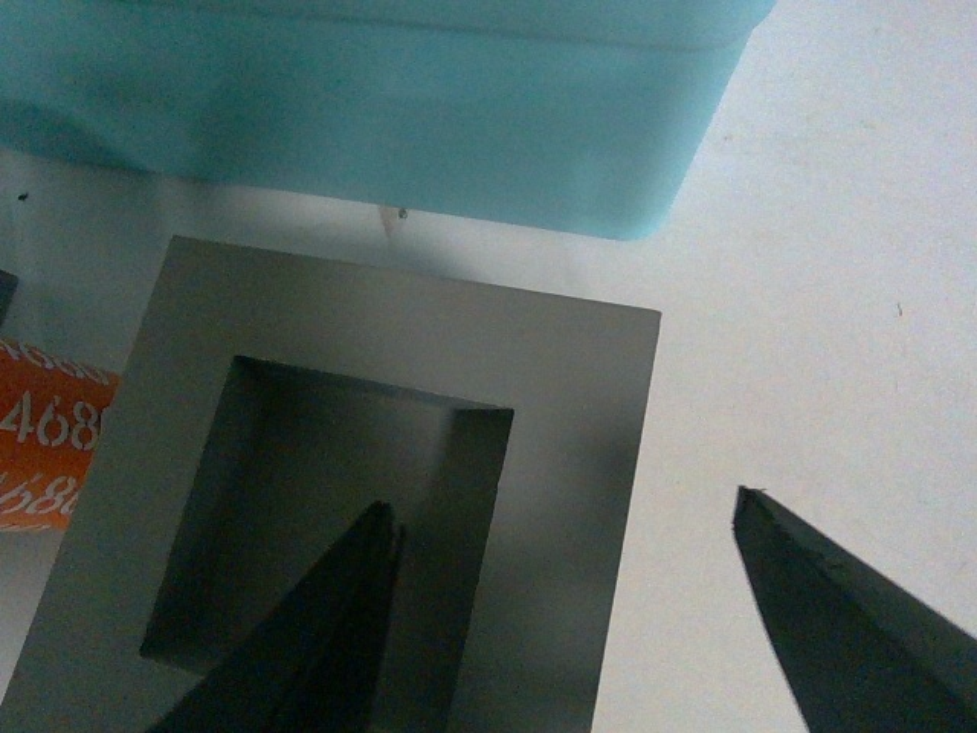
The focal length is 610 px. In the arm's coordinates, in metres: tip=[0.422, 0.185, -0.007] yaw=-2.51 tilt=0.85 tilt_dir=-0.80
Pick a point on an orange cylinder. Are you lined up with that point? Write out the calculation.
Orange cylinder: pixel (46, 443)
Spot straight below the gripper: (537, 510)
Error right in the image ≈ -0.114 m
Error up in the image ≈ 0.015 m
Image right, in the arm's axes = (cos(yaw), sin(yaw)) = (cos(-2.51), sin(-2.51)) = (-0.807, -0.590)
Image up, in the arm's axes = (-sin(yaw), cos(yaw)) = (0.590, -0.807)
Move = error right · image right + error up · image up = -0.114 · (-0.807, -0.590) + 0.015 · (0.590, -0.807) = (0.101, 0.055) m
Goal = tip + move = (0.422, 0.185) + (0.101, 0.055) = (0.523, 0.240) m
Distance to move = √(0.101² + 0.055²) = 0.115 m
Lined up (within 0.02 m)? 0.115 ≥ 0.02, so no
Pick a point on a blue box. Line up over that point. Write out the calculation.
Blue box: pixel (383, 107)
Spot straight below the gripper: (537, 510)
Error right in the image ≈ -0.034 m
Error up in the image ≈ 0.088 m
Image right, in the arm's axes = (cos(yaw), sin(yaw)) = (cos(-2.51), sin(-2.51)) = (-0.807, -0.590)
Image up, in the arm's axes = (-sin(yaw), cos(yaw)) = (0.590, -0.807)
Move = error right · image right + error up · image up = -0.034 · (-0.807, -0.590) + 0.088 · (0.590, -0.807) = (0.079, -0.051) m
Goal = tip + move = (0.422, 0.185) + (0.079, -0.051) = (0.501, 0.134) m
Distance to move = √(0.079² + (-0.051)²) = 0.094 m
Lined up to begin with (within 0.02 m)? 0.094 ≥ 0.02, so no
